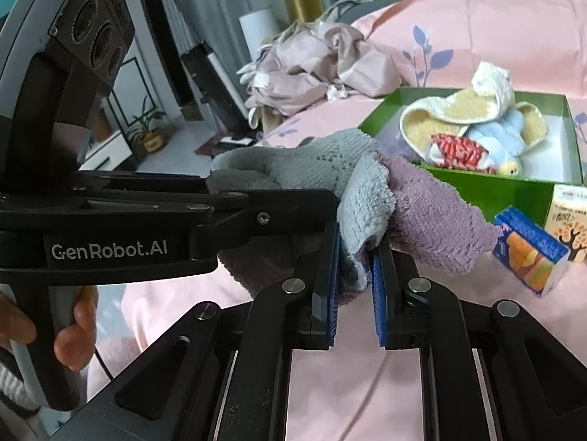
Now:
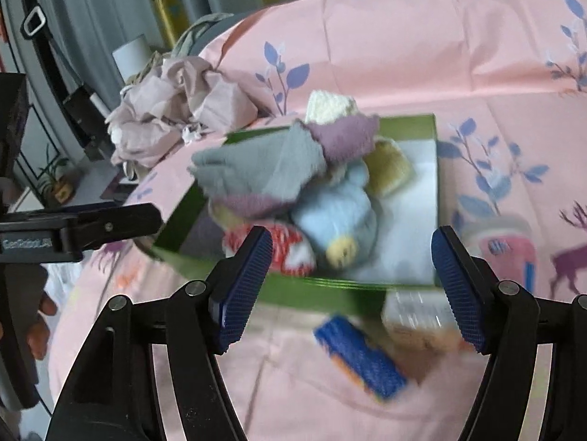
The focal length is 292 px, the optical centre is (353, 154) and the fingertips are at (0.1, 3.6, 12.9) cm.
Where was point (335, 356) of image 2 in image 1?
[513, 234]
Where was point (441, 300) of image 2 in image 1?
out of view
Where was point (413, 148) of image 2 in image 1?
[546, 120]
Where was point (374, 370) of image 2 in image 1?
[543, 242]
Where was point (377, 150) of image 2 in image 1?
[525, 113]
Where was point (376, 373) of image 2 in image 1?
[545, 244]
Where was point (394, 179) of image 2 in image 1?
[536, 138]
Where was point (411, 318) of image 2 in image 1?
[572, 199]
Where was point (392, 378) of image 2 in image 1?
[557, 248]
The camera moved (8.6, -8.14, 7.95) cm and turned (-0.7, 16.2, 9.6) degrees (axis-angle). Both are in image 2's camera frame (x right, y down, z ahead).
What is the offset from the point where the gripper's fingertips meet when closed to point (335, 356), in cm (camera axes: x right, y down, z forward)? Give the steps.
Same point in image 1: (513, 234)
Lens distortion: too large to triangulate
Depth by eye ≈ 14.9 cm
Right of the camera ≈ -1.1 cm
Down from the camera ≈ 12.5 cm
From the fingertips = (right, down, depth) - fingertips = (-1.1, 12.5, 14.9) - (0.1, 3.6, 12.9) = (-1.2, 8.9, 2.0) cm
Is that point where the fingertips would close? no
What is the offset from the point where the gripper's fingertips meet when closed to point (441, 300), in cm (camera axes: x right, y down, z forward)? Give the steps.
Same point in image 1: out of view, so can't triangulate
Depth by eye ≈ 14.4 cm
Right of the camera ≈ 5.0 cm
Down from the camera ≈ 8.2 cm
From the fingertips = (right, down, depth) - fingertips = (5.0, 8.2, 14.4) - (0.1, 3.6, 12.9) = (4.9, 4.6, 1.5) cm
Is that point where the fingertips would close? no
